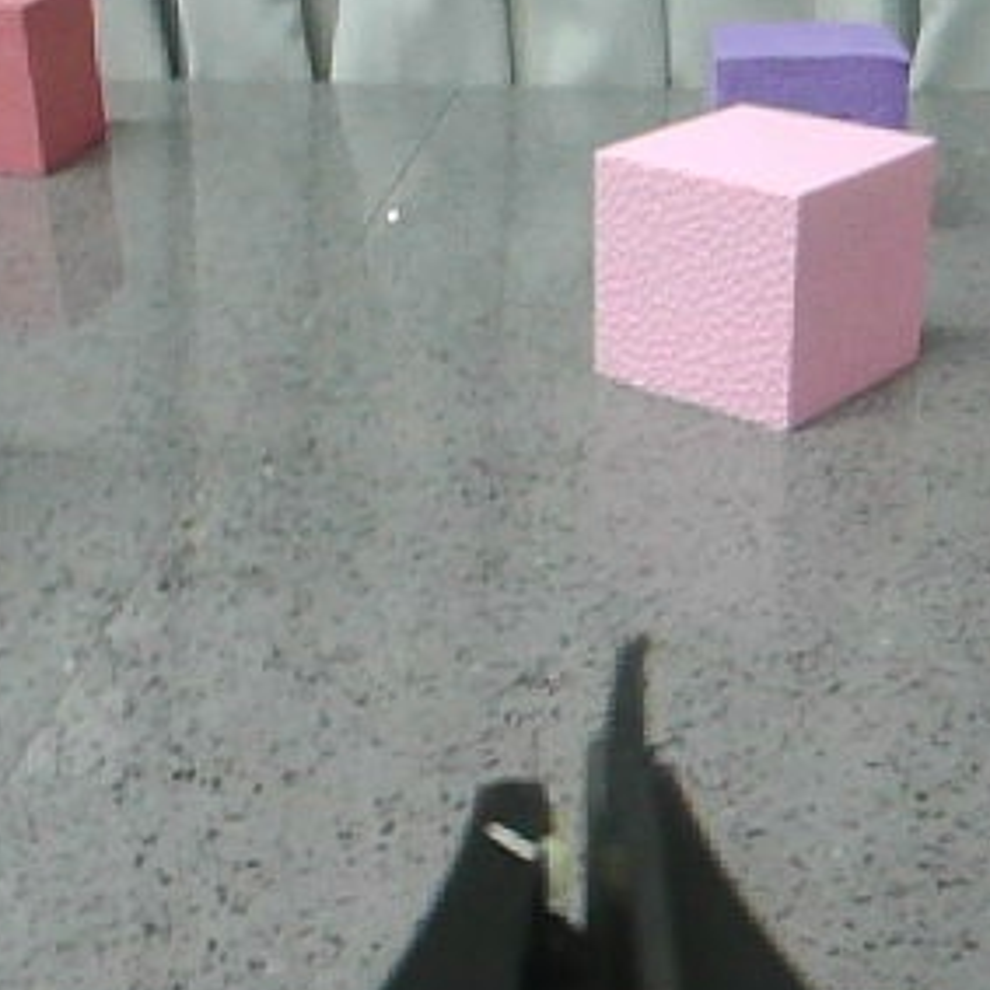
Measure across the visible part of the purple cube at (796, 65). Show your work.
Real size ≈ 5.9 cm
Endpoints: (715, 56), (906, 79)
Apparent size = √((906 − 715)² + (79 − 56)²) = 192 px
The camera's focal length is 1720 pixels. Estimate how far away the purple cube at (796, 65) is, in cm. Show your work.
Depth = focal length × real size / apparent size = 1720 × 5.9 / 192 = 52.9 cm
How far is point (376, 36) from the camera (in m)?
0.76
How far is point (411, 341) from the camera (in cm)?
47.1
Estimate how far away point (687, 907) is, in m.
0.09
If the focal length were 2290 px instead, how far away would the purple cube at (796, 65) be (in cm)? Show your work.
Depth = focal length × real size / apparent size = 2290 × 5.9 / 192 = 70.4 cm
